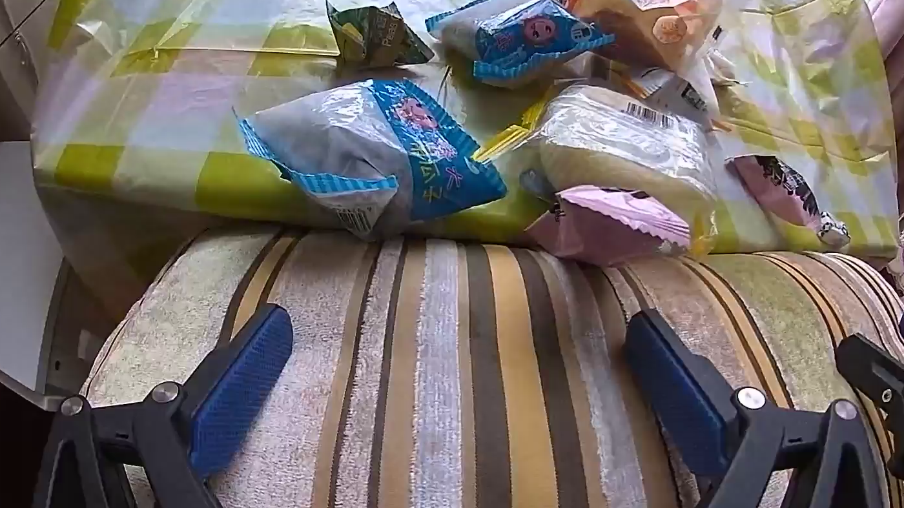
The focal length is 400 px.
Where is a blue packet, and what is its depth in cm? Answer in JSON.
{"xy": [374, 150], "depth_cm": 13.4}
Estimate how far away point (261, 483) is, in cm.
6.5
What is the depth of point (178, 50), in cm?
19.4
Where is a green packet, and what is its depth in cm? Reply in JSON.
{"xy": [374, 36], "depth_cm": 19.3}
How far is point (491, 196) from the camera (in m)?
0.15
